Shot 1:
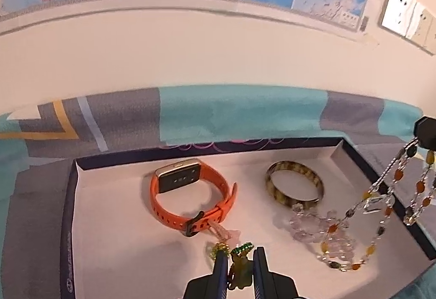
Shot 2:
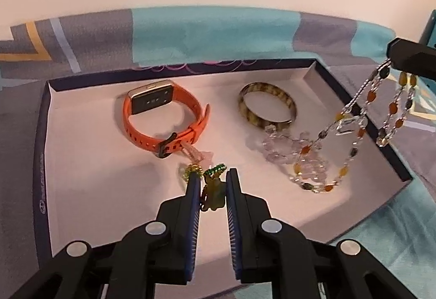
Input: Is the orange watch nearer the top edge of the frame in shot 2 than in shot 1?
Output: Yes.
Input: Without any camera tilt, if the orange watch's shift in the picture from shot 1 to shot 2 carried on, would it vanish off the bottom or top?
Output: Top.
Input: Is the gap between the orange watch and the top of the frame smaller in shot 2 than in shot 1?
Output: Yes.
